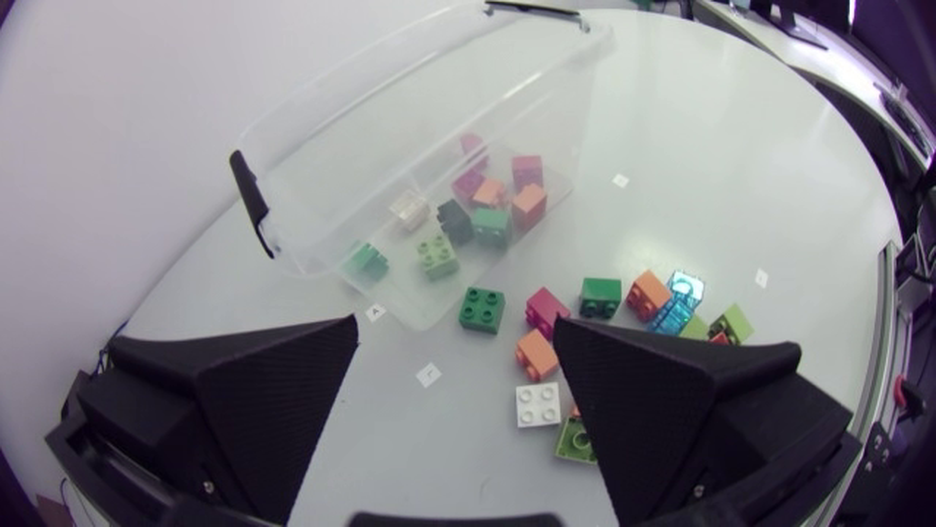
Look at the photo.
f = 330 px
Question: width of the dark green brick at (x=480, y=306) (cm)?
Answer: Approximately 3.5 cm.

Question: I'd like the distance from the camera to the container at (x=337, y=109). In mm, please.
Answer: Roughly 275 mm from the viewpoint.

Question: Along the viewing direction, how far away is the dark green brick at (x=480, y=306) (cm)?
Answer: The depth is 27.1 cm.

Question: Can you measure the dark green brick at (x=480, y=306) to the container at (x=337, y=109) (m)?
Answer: It's about 0.218 m.

